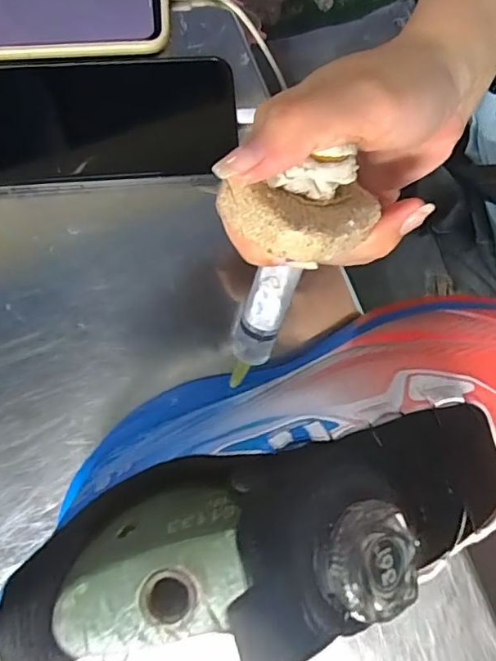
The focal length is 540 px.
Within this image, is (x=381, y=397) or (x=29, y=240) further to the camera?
(x=29, y=240)

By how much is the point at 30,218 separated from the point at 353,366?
0.189 meters

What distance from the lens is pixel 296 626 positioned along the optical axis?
0.164m

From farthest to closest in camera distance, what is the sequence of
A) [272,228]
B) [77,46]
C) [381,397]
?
[77,46] > [381,397] > [272,228]

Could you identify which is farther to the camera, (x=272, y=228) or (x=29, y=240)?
(x=29, y=240)

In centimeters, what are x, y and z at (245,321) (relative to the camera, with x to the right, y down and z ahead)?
(-0.1, -0.6, 22.3)

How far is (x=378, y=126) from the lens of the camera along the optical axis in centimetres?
16.7

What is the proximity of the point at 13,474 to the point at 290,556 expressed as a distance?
18.6 centimetres

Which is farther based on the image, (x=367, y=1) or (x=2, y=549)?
(x=367, y=1)

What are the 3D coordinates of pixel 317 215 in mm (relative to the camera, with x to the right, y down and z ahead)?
(23, -40, 175)

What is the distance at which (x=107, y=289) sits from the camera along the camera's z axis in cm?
29.8

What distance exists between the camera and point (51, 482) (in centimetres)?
29.7

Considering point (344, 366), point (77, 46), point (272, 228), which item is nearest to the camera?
point (272, 228)

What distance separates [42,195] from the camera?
0.288 meters

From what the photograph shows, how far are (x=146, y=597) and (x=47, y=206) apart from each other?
0.198 metres

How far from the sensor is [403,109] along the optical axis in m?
0.167

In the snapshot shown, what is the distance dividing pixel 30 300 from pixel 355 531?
0.210 meters

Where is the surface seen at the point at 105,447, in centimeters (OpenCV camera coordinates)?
(-6.5, 4.9, 26.5)

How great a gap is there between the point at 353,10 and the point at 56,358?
1.072 m

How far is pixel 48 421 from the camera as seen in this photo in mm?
298

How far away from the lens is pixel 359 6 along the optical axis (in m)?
1.036

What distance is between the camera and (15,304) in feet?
0.972

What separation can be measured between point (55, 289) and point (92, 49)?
0.459 ft
